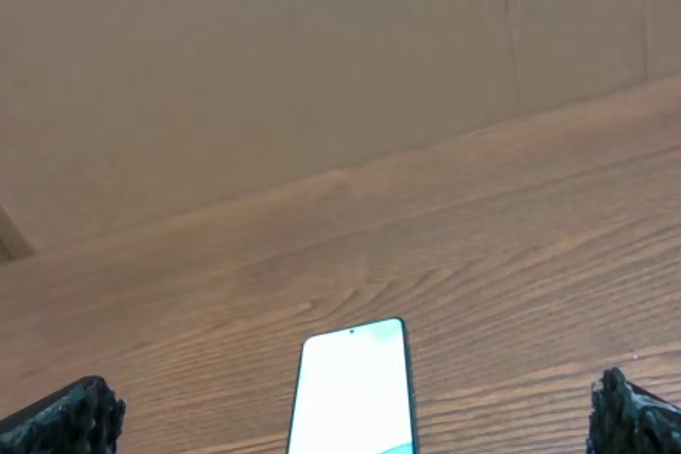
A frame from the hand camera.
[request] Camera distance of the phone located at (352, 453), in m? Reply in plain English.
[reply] Depth: 0.275 metres.
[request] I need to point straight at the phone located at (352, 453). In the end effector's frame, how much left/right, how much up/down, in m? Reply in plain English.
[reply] The gripper should go 0.003 metres to the left and 0.162 metres down.
